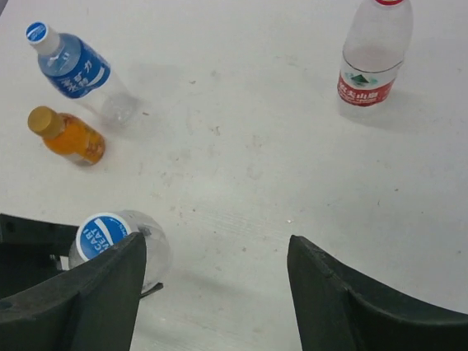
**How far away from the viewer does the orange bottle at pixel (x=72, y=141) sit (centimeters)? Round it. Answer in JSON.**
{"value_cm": 52}

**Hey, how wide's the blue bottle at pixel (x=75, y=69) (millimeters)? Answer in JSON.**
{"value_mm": 69}

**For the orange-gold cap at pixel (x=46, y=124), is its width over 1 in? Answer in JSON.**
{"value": true}

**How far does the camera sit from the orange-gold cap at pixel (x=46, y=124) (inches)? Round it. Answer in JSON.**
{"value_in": 19}

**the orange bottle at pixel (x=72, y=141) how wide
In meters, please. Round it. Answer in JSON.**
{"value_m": 0.06}

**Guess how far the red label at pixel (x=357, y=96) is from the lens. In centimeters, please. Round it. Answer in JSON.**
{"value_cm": 45}

